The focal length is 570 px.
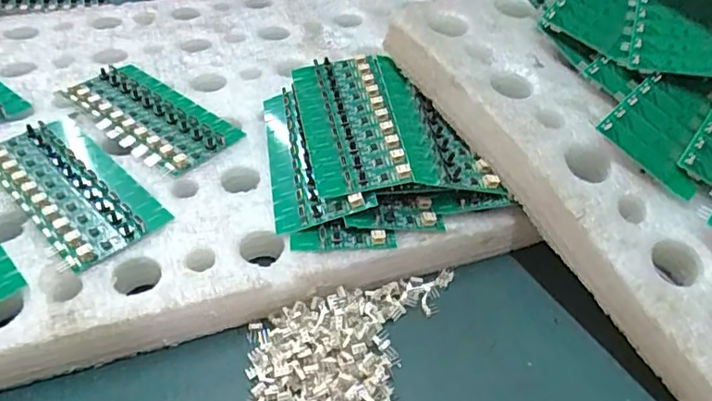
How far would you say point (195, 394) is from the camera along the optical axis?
29.8 cm

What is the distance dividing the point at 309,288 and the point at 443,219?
0.093 meters

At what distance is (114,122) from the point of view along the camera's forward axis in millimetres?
398

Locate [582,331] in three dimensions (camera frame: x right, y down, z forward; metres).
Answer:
(0.133, 0.077, 0.333)

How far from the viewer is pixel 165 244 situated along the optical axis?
328mm

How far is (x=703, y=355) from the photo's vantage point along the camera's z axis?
26.8 centimetres

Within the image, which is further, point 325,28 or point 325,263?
point 325,28

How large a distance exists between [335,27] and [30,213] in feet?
1.005

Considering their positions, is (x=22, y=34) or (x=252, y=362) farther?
(x=22, y=34)

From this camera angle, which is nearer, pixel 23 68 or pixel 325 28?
pixel 23 68

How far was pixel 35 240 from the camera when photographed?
0.322 metres

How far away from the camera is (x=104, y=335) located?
291mm

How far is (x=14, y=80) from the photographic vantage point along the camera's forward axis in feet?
1.439

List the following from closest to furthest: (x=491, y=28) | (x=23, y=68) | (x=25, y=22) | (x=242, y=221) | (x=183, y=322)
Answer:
(x=183, y=322) → (x=242, y=221) → (x=491, y=28) → (x=23, y=68) → (x=25, y=22)

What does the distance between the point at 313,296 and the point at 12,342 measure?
15.4 centimetres

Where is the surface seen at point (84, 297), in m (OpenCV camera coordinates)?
(-0.143, 0.051, 0.298)

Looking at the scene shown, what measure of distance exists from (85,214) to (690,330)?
0.331 meters

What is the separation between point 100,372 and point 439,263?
0.670 ft

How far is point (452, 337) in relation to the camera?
13.02 inches

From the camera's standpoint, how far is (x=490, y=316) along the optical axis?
0.341m

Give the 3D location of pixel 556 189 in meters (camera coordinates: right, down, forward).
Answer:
(0.110, -0.006, 0.310)

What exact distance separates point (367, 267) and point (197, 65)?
25.0 centimetres

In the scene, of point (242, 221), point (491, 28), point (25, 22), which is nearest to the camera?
point (242, 221)
